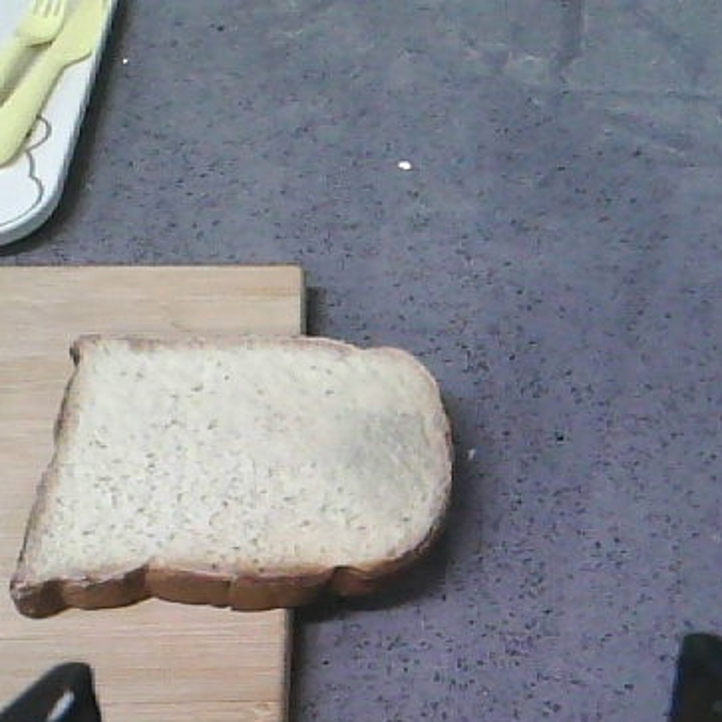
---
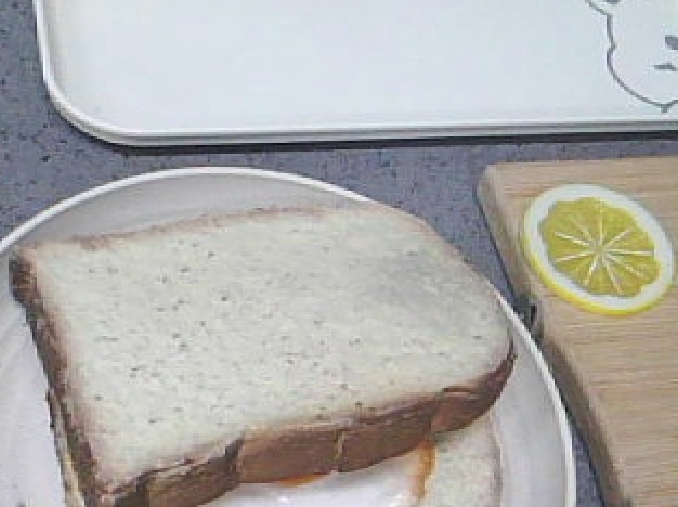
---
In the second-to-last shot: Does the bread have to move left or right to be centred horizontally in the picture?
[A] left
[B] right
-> [B]
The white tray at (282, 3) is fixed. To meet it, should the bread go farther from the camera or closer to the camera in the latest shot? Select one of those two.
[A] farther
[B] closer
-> [A]
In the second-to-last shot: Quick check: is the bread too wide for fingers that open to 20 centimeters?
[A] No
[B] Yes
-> [A]
